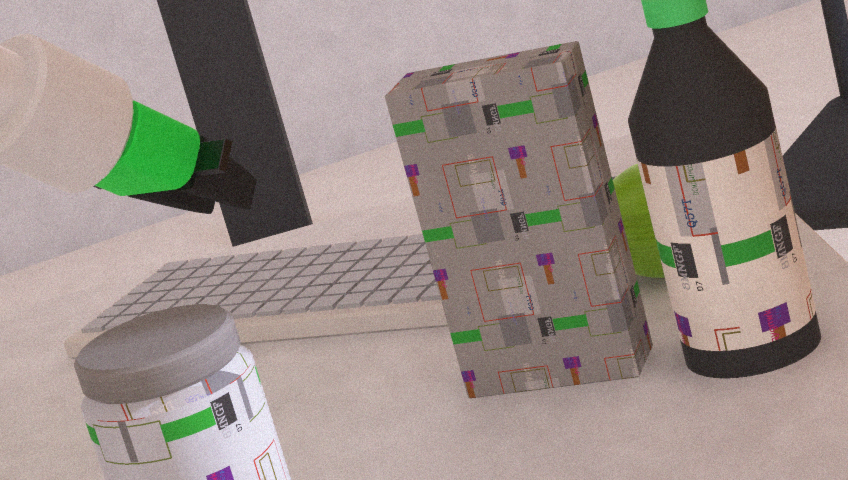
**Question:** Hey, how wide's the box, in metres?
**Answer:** 0.099

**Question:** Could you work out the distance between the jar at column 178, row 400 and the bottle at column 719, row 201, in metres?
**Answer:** 0.301

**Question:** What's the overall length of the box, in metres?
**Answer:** 0.172

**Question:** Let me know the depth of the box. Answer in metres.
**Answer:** 0.997

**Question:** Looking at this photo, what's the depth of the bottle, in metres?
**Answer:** 0.948

